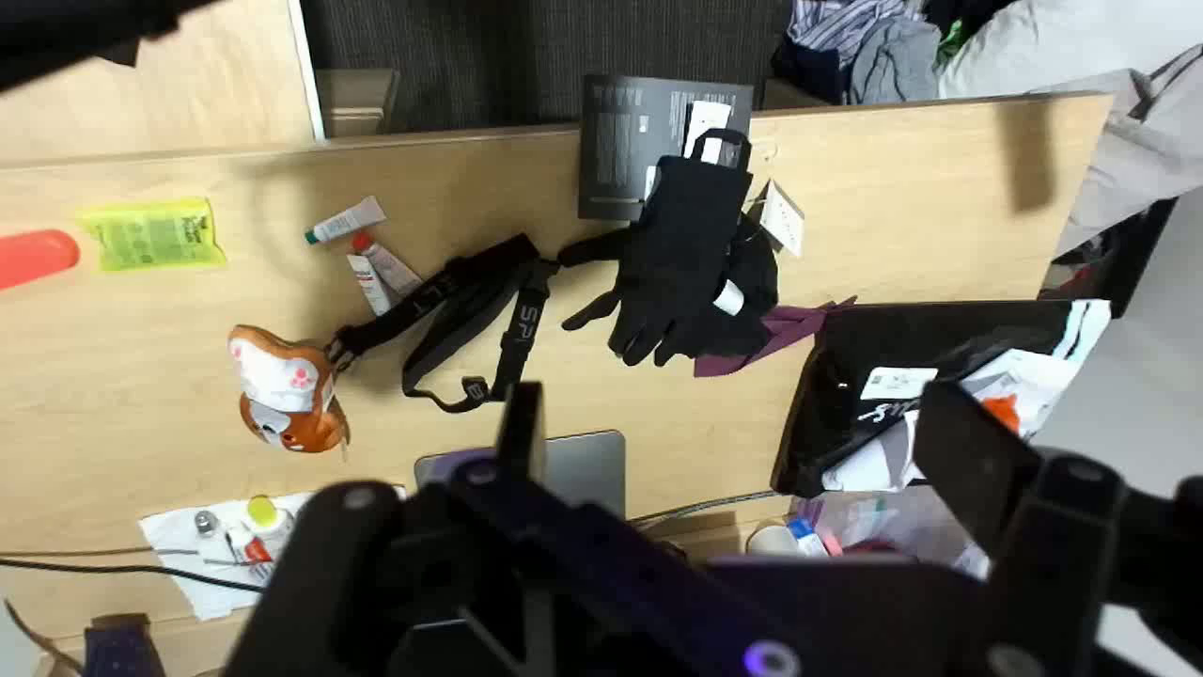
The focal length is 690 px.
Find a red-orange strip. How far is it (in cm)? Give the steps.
Pixel: (36, 259)
Opposite edges: (33, 230), (41, 277)
Apparent span = sqrt((41 - 33)**2 + (277 - 230)**2) = 48 px
Physical span ~ 4.0 cm
Distance = focal length * physical span / apparent span = 690 * 4.0 / 48 = 57.5 cm
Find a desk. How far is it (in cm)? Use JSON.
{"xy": [903, 236], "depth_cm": 75.4}
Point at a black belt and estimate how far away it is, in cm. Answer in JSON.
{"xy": [466, 316], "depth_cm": 67.6}
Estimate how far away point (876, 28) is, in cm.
112.1
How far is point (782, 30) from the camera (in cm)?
139.9
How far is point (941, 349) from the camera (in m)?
0.826
